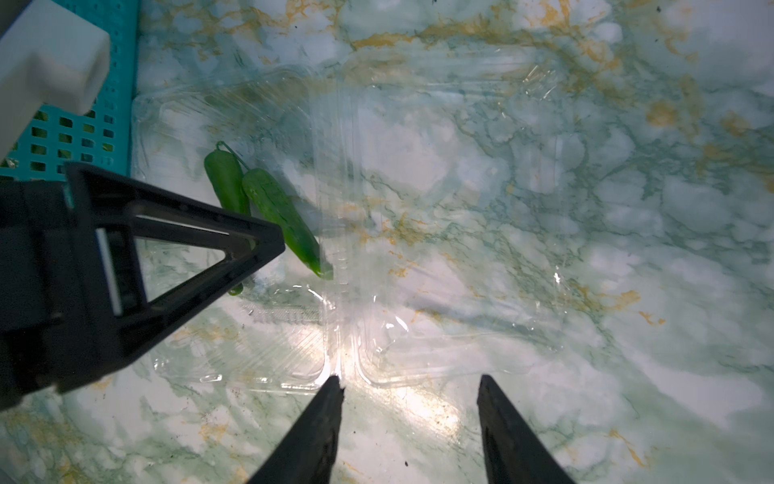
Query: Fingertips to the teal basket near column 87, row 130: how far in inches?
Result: About 12.0 inches.
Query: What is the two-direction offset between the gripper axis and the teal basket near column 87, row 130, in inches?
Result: Left 9.8 inches, then up 2.5 inches.
